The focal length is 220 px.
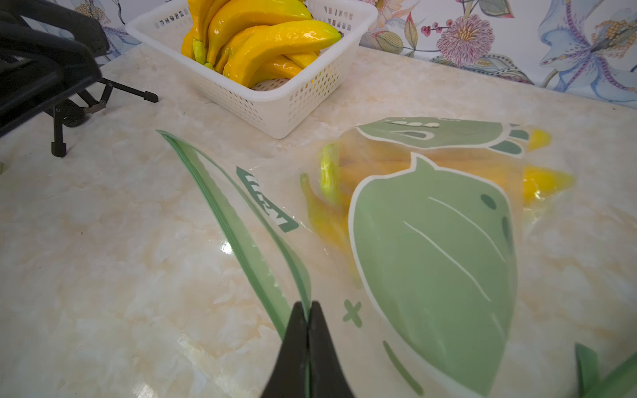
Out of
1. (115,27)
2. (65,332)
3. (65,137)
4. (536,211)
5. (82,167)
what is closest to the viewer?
(65,332)

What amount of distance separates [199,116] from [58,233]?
24.4cm

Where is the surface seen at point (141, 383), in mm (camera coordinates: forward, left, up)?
(205, 156, -167)

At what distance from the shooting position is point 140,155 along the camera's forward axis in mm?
357

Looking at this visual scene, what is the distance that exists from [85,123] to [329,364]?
0.56 meters

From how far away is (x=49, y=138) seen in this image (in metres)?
0.39

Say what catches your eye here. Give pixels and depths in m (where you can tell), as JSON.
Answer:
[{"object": "banana", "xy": [548, 179], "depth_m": 0.279}, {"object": "bag", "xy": [430, 241]}]

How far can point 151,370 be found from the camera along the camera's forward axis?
8.26 inches

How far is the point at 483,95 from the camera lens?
0.38m

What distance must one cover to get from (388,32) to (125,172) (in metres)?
0.55

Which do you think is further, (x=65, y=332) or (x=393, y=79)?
(x=393, y=79)

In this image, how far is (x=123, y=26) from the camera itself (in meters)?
0.56

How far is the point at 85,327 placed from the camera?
0.761 ft

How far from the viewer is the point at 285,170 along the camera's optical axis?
0.32 m

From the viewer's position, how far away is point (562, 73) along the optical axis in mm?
388

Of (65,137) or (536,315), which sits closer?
(536,315)

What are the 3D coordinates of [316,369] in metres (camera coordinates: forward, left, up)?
(0.062, -0.002, -0.047)

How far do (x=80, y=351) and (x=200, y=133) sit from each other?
0.945ft
